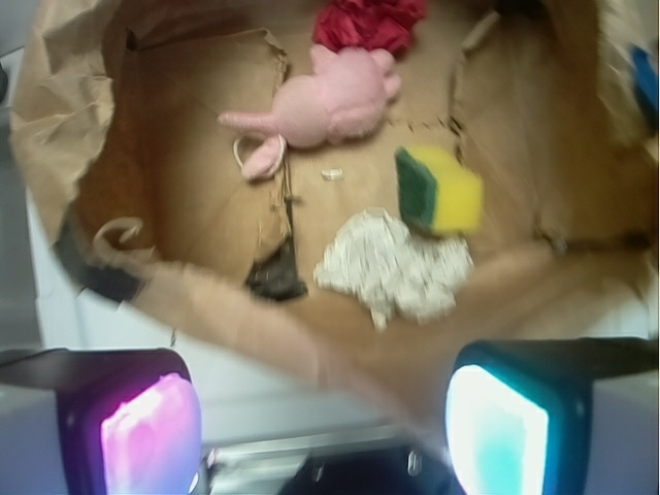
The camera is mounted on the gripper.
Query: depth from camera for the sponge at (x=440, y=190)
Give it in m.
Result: I'd say 0.153 m.
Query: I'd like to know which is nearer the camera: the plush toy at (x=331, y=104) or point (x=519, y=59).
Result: The plush toy at (x=331, y=104) is nearer.
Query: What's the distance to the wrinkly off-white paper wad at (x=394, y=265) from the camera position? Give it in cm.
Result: Close to 15.7 cm.
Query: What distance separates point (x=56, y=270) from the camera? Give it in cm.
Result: Estimated at 20.5 cm.
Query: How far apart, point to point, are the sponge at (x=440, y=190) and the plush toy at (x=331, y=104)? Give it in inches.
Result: Best guess: 2.8 in.
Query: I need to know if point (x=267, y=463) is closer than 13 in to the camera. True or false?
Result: True
